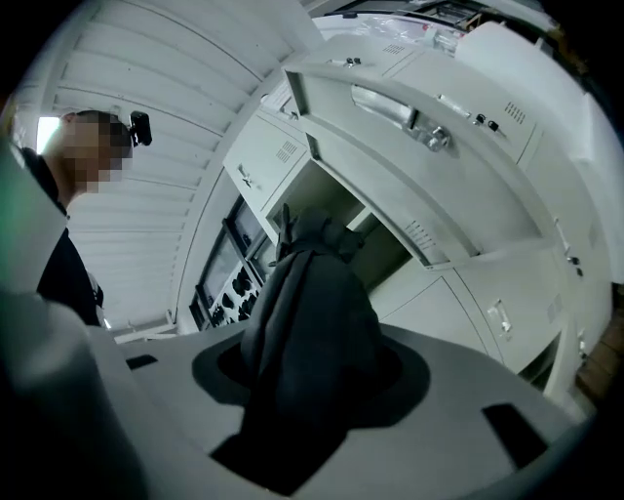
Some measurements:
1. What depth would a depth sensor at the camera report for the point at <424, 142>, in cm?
approximately 11.4 cm
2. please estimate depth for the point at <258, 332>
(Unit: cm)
approximately 6.8 cm
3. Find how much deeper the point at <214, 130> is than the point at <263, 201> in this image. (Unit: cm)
approximately 66.0 cm
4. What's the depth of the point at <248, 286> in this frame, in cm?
approximately 163.3 cm
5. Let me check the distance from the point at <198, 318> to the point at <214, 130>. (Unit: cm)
approximately 335.2 cm
